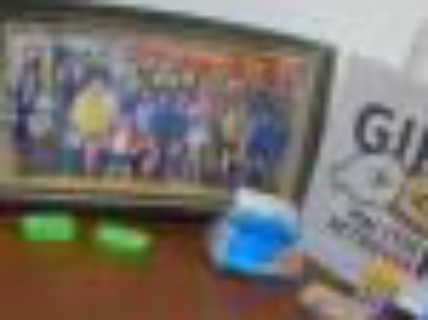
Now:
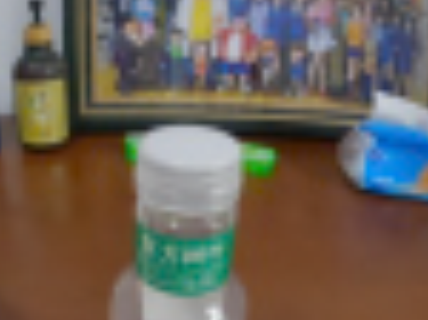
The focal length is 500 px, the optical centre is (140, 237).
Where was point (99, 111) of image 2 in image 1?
[0, 192]
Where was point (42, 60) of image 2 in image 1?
out of view
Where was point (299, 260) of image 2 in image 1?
out of view
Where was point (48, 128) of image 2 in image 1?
out of view
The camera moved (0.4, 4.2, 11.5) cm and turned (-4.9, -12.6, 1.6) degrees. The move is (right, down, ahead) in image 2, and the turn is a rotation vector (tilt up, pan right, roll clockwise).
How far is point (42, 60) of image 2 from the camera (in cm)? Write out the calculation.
Match in image 1: out of view, so can't triangulate
Estimated depth ≈ 58.8 cm
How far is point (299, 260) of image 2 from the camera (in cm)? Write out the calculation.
Match in image 1: out of view, so can't triangulate
Estimated depth ≈ 46.5 cm
